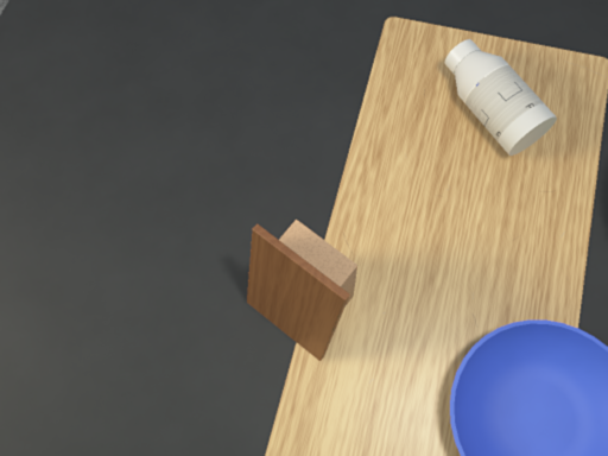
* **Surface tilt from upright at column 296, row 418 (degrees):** 90°
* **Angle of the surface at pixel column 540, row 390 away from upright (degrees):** 90°
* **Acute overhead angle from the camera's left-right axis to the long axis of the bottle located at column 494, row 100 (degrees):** 58°
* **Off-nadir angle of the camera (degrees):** 20°
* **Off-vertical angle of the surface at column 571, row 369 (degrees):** 59°
